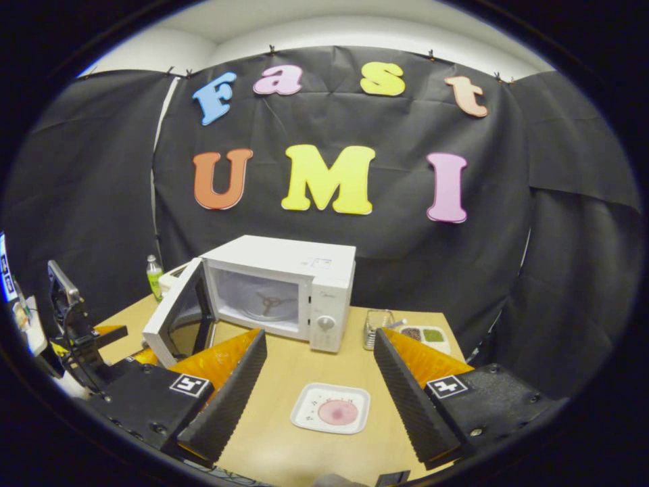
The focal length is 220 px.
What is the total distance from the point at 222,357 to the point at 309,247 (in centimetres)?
64.0

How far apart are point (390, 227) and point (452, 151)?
0.463m

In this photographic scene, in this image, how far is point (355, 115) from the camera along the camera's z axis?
29.38 inches

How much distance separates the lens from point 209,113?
725mm

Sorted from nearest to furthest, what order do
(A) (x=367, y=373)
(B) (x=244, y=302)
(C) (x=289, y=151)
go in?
(A) (x=367, y=373) → (B) (x=244, y=302) → (C) (x=289, y=151)

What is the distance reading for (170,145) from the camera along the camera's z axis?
2.645 feet

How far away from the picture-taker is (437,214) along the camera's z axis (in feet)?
2.491

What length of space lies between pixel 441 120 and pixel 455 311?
95.4 centimetres

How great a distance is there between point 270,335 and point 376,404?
1.256ft

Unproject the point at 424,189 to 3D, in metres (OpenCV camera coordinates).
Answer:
(0.388, -0.241, 0.754)

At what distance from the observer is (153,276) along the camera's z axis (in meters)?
0.605

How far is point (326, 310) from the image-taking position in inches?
18.75

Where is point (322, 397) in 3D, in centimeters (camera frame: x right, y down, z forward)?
(0.1, 38.7, 36.6)

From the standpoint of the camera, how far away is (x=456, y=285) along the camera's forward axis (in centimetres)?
79.4

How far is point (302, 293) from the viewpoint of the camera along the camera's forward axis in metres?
0.511

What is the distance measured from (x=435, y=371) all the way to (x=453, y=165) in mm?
883

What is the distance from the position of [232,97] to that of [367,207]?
851 millimetres

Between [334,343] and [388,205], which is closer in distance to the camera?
[334,343]

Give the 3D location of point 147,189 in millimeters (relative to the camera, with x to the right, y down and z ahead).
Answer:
(-875, -314, 773)

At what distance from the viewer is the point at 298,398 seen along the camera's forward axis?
13.85 inches

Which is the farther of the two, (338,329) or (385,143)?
(385,143)

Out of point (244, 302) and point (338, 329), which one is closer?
point (338, 329)

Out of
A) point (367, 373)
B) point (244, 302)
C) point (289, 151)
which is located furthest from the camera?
point (289, 151)
